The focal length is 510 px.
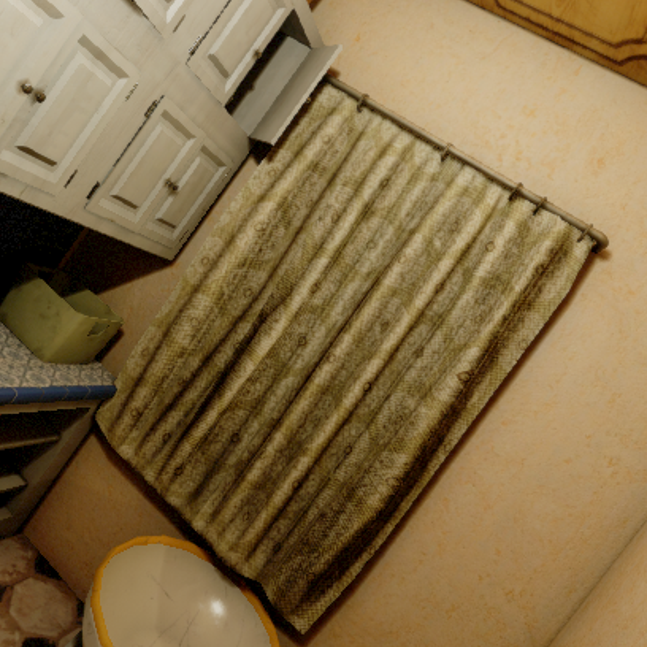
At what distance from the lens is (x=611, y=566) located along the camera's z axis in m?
1.68

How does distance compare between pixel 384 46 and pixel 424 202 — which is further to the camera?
pixel 384 46

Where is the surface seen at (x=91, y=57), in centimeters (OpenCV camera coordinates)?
(-61, -70, 131)

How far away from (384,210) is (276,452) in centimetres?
99

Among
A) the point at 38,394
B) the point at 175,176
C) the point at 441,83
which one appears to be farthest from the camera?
the point at 441,83

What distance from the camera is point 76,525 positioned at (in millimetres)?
2208

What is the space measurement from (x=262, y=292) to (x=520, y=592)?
1411mm

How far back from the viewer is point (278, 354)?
1927mm

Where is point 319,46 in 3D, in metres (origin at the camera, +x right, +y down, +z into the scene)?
(-0.02, -1.15, 2.07)

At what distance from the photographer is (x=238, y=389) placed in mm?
1902

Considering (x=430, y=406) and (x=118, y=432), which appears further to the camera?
(x=118, y=432)

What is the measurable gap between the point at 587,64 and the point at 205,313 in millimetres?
1747

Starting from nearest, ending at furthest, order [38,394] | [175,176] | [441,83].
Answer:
[38,394]
[175,176]
[441,83]

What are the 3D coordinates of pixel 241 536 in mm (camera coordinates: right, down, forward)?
(-303, 786, 1915)

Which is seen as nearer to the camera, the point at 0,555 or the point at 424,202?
the point at 424,202

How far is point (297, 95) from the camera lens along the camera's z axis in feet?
6.20

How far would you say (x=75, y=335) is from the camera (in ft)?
6.32

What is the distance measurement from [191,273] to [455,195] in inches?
42.7

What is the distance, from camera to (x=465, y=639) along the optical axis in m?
1.78

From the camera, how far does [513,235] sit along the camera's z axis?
1.75m

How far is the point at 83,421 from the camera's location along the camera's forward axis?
6.90ft

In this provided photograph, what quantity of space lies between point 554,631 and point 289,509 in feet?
3.16

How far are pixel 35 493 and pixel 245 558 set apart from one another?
0.97 metres
